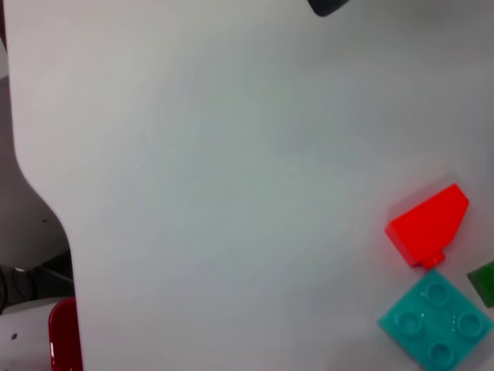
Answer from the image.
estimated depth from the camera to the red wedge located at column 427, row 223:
18.3 cm
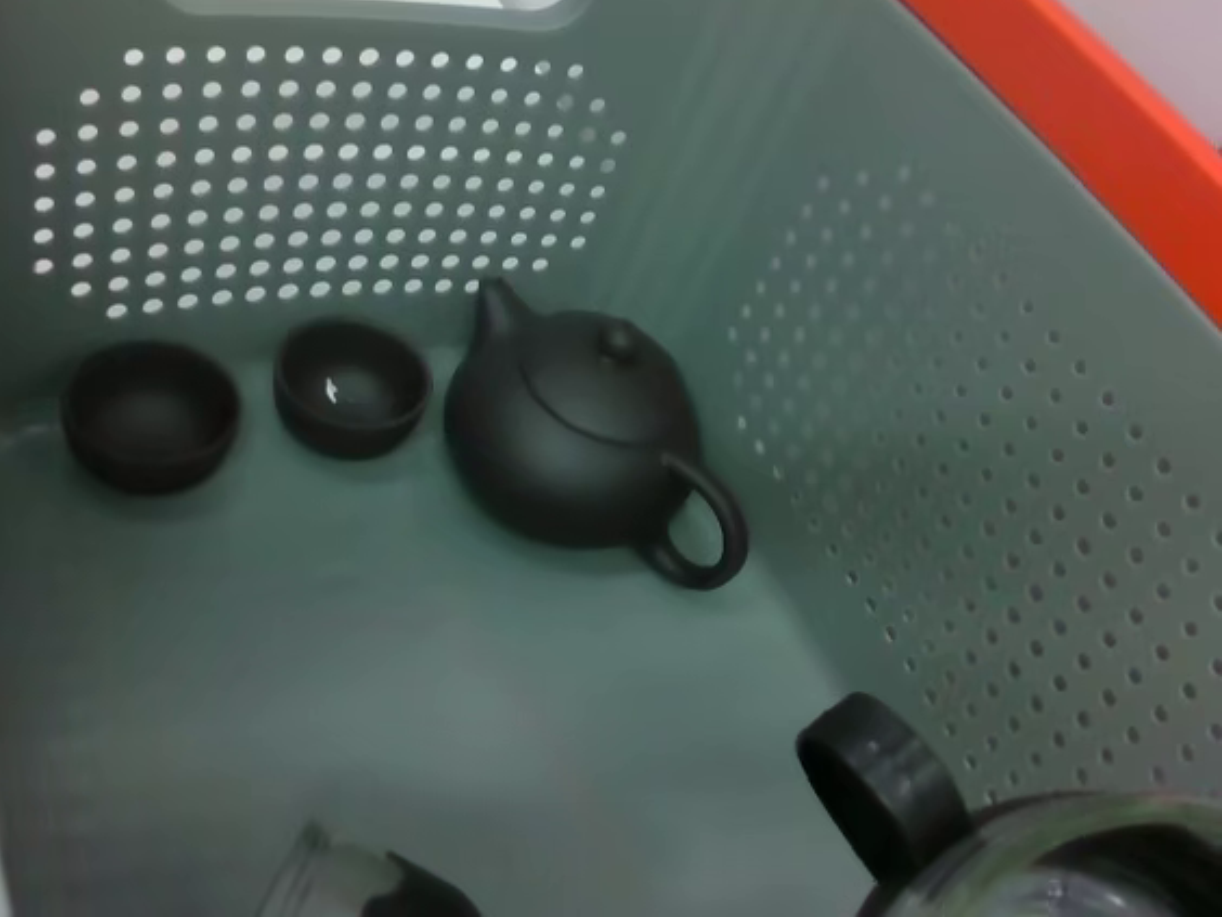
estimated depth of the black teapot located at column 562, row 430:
38.4 cm
